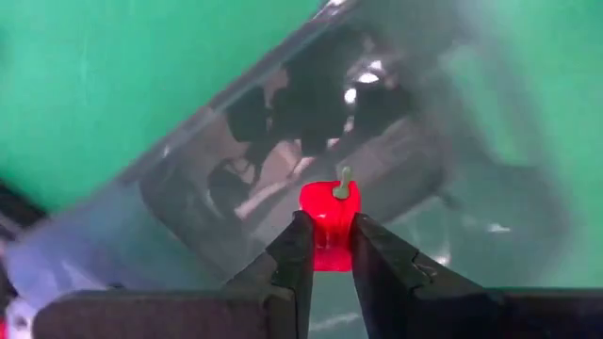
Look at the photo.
What's the distance to the pale stem at pixel (x=342, y=190) from the camera position? [centimetres] -> 10.3 cm.
What's the distance to the point at (x=497, y=108) from the camera position? [centimetres] -> 17.4 cm.
What's the distance to the point at (x=319, y=90) from the camera position? [centimetres] -> 16.9 cm.
What's the distance to the point at (x=376, y=291) from the camera position? [centimetres] -> 7.5 cm.
What's the distance to the point at (x=338, y=212) from the camera position? [centimetres] -> 9.9 cm.
